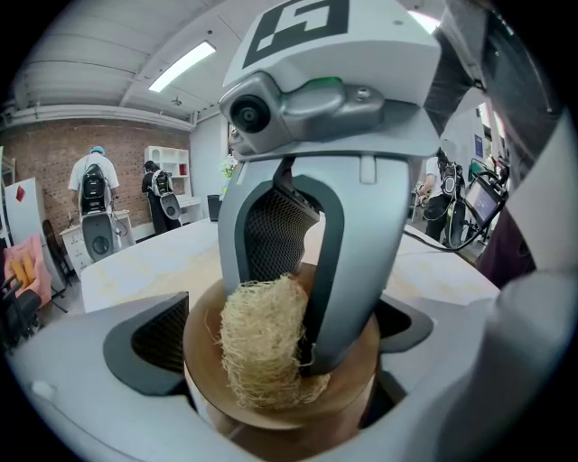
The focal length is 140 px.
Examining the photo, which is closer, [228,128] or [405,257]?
[405,257]

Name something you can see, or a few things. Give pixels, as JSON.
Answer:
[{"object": "brown wooden bowl", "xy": [270, 414]}, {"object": "scrubber", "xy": [263, 343]}]

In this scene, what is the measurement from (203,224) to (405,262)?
22.95 inches

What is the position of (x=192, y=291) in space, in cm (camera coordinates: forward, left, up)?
(15.0, 12.2, -8.4)

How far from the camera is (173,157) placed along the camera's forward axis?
2384mm

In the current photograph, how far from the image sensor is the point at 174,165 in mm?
2473

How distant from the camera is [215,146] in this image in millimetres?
2749

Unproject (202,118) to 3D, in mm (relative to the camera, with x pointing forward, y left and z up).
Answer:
(2510, 2043, 2742)

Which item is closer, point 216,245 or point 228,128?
point 216,245

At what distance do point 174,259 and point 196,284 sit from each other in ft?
0.353

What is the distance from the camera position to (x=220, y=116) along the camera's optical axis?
98.41 inches

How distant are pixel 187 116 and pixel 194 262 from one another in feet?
14.397

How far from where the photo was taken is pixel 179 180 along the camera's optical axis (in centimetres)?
278.5

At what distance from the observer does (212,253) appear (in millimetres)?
253

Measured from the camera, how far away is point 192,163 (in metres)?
3.032

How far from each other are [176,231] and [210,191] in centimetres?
325.9

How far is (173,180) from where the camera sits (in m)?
2.629
